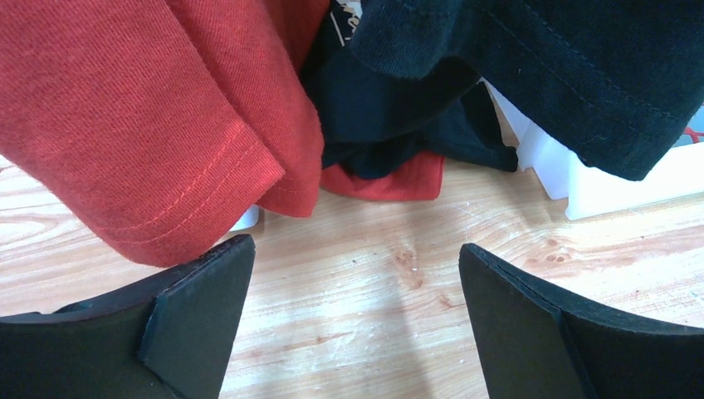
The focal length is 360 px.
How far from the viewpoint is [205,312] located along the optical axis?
10.5 centimetres

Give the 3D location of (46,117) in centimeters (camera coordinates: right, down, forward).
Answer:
(-6.0, -1.6, 6.8)

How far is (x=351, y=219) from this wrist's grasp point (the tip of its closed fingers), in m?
0.095

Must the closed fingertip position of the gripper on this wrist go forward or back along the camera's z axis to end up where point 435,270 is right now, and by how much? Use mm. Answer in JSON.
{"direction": "forward", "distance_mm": 72}

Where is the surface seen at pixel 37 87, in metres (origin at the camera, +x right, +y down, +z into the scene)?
(-0.058, -0.021, 0.064)

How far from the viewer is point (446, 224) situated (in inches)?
9.29

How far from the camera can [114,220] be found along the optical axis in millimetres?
89

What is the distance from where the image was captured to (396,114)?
17.4 cm

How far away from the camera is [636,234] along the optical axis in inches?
8.70

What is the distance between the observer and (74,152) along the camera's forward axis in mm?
74

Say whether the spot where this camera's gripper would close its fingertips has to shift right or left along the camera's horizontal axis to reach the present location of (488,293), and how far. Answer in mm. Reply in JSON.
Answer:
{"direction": "right", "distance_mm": 43}

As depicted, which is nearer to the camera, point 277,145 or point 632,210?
point 277,145

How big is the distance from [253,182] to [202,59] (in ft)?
0.120

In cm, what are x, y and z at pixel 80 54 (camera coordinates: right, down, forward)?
(-5.1, -2.7, 6.5)

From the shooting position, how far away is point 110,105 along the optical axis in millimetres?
73

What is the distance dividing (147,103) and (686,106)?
134mm

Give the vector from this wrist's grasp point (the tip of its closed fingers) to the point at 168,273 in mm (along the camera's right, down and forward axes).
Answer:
(-54, 2, -46)

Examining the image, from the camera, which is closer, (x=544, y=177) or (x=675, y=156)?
(x=675, y=156)

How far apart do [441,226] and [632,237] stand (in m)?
0.117

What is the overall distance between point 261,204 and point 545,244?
17.6cm

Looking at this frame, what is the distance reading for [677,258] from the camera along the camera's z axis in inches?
8.33

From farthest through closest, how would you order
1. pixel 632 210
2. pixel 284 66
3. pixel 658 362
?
1. pixel 632 210
2. pixel 284 66
3. pixel 658 362

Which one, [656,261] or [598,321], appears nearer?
[598,321]

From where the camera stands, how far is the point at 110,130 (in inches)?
2.96

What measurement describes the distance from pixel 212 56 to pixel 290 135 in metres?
0.035

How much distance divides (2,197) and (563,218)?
16.33 inches

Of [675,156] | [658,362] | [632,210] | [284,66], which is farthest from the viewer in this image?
[632,210]
